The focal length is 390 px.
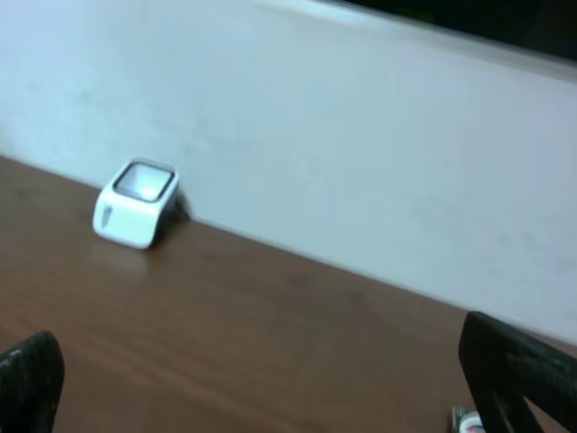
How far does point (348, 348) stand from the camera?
485mm

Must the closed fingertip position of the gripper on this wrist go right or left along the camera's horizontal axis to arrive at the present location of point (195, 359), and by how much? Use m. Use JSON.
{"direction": "left", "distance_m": 0.084}

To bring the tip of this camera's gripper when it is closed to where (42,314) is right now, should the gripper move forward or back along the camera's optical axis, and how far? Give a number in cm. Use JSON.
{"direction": "forward", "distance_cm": 27.5}

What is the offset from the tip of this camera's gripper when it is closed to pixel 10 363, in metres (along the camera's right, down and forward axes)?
(-0.045, -0.006, -0.024)

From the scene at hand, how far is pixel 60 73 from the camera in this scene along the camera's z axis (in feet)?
1.998

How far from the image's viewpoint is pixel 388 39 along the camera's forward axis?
1.812ft

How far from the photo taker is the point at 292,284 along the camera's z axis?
581mm

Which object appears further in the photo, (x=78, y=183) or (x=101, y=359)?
(x=78, y=183)

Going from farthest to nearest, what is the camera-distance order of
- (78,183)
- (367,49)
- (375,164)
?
(78,183)
(375,164)
(367,49)

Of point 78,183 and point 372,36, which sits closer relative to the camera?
point 372,36

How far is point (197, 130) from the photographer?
0.617 m

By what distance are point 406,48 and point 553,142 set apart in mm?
242

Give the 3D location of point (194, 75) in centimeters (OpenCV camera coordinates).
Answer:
(-14.6, -21.9, 59.0)

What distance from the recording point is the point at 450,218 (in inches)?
24.53

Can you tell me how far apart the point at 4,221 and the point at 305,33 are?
49.2 cm

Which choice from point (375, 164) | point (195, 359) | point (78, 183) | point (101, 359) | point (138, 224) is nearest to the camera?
point (101, 359)

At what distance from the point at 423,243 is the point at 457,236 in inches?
1.97

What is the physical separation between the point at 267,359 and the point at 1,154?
62.4cm

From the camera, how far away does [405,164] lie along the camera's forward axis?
0.604 metres

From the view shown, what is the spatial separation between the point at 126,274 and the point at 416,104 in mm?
461

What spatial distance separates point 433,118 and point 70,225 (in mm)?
544

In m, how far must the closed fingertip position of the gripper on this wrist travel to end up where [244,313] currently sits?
0.397

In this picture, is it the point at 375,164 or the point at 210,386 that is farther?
the point at 375,164

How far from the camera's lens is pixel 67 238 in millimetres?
499

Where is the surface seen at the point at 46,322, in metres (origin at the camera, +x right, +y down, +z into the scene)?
(-0.238, 0.105, 0.360)

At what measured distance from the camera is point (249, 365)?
404 mm

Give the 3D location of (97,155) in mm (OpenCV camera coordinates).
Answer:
(-332, -106, 648)
